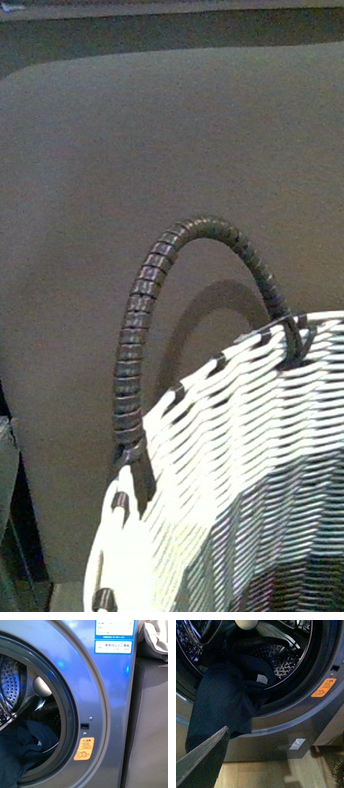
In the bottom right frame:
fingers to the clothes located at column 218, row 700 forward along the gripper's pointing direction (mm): 221
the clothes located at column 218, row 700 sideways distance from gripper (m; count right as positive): -0.138
